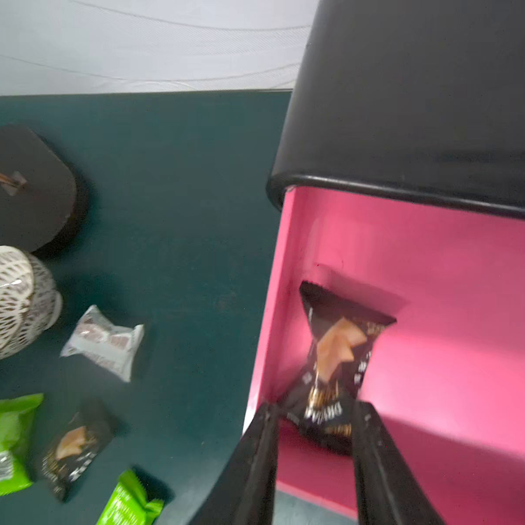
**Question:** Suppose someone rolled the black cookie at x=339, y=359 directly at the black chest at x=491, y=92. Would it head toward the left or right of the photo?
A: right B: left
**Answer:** A: right

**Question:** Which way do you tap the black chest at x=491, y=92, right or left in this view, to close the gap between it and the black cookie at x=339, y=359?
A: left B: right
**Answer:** A: left

